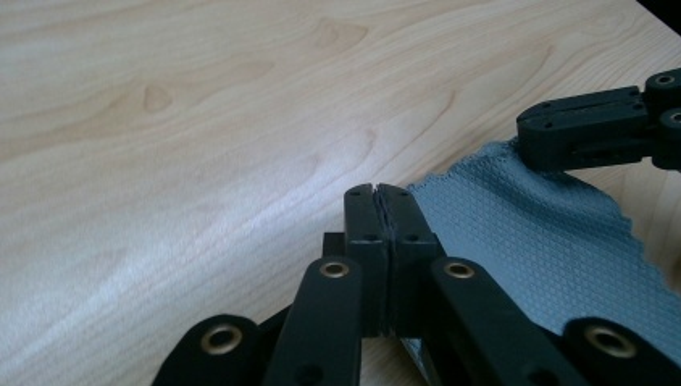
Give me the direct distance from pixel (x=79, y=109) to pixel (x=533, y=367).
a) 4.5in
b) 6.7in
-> b
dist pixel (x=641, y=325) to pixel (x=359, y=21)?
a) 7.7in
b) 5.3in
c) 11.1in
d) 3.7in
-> a
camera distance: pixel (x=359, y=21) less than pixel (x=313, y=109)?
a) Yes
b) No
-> b
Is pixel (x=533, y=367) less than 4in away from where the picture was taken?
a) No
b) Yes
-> b
